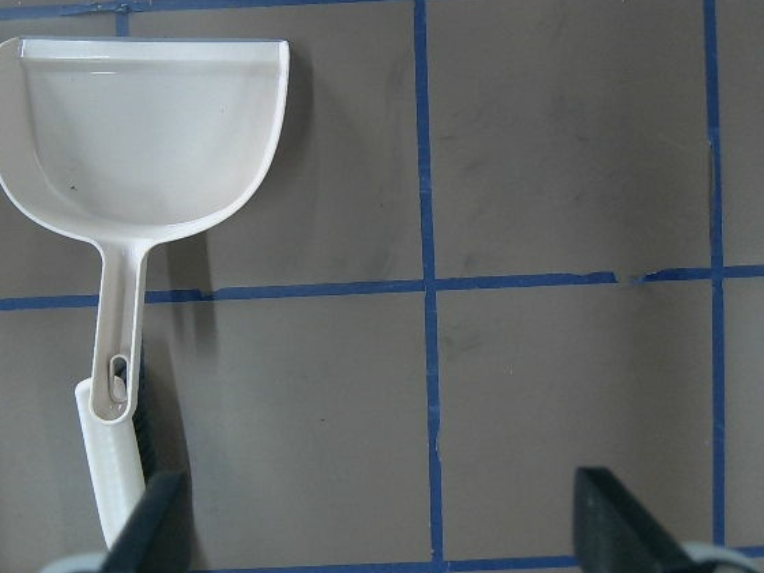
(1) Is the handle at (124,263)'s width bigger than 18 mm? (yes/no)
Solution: yes
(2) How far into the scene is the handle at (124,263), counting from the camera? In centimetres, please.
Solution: 45.6
